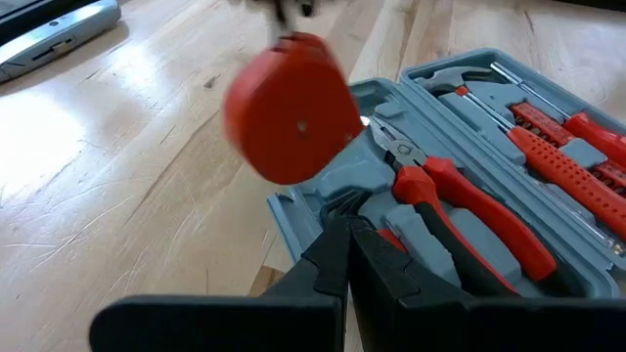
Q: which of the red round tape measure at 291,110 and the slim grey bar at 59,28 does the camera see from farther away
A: slim grey bar
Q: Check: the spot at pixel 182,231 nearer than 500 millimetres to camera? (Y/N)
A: Y
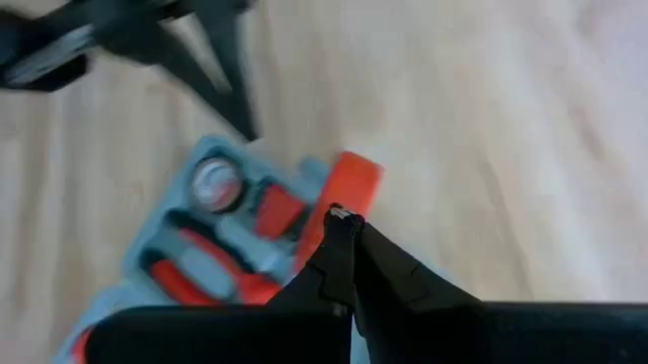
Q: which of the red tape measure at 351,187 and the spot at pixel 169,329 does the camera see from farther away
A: red tape measure at 351,187
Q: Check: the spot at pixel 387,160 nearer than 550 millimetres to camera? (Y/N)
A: Y
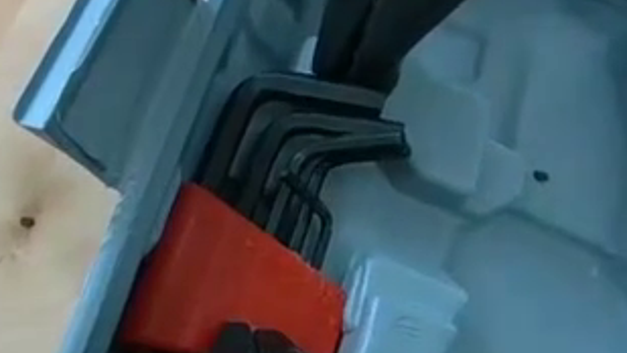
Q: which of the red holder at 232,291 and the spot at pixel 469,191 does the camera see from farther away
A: spot at pixel 469,191
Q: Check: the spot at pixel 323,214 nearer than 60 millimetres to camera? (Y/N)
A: N
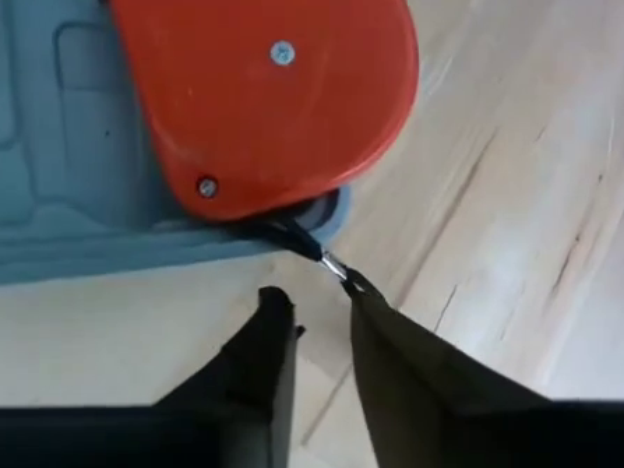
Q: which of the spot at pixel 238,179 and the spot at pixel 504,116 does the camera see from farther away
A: spot at pixel 504,116
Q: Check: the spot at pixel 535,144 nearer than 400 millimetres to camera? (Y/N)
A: Y
